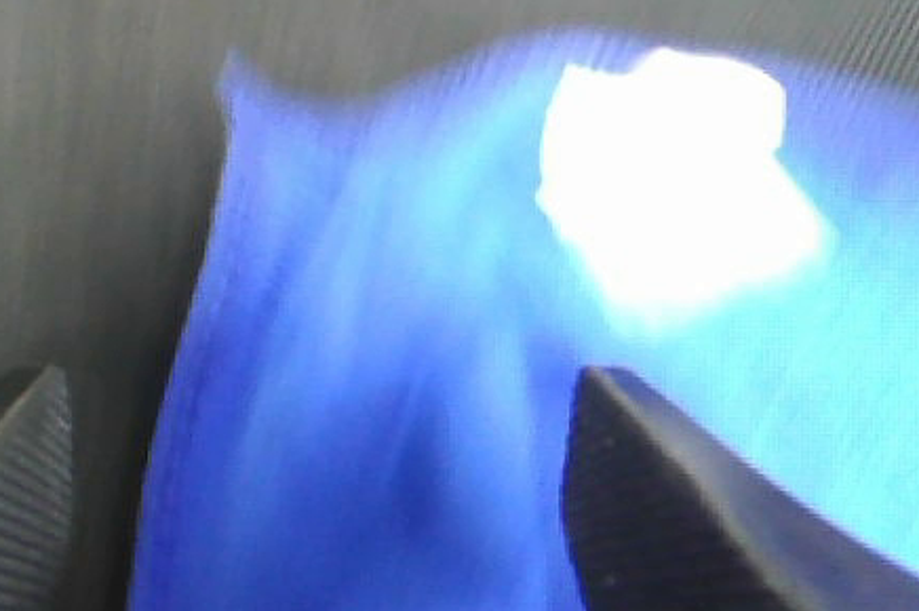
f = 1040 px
What planar nudge makes the fingers point straight at the white tag located at (673,184)? I need it in centimeters. Answer: right: 5.5 cm, up: 1.4 cm
how far forward along the tool axis is the white tag located at (673,184) relative to the finger tips
I need it in centimeters. Answer: 4.6 cm
